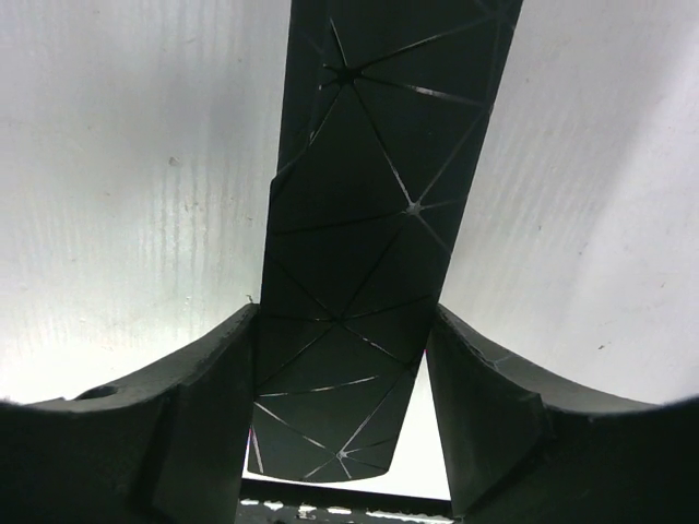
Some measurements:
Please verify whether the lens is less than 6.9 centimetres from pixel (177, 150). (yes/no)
No
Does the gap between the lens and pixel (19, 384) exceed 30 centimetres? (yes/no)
No
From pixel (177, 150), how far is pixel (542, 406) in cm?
Around 13 centimetres
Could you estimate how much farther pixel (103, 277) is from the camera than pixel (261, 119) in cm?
Around 2 centimetres
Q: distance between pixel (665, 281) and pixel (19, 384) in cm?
Around 27 centimetres
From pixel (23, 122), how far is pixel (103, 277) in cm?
Around 6 centimetres
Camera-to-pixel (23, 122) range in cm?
Around 13 centimetres
